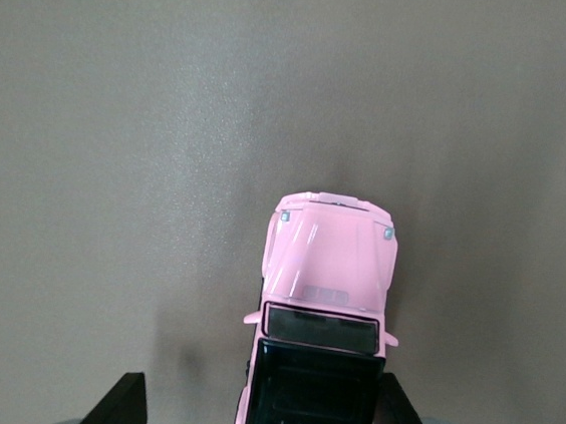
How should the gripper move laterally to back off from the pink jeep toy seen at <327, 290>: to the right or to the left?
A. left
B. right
A
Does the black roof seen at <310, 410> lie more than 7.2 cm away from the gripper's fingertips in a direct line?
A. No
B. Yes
A
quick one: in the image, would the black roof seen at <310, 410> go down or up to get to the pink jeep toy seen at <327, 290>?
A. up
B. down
A
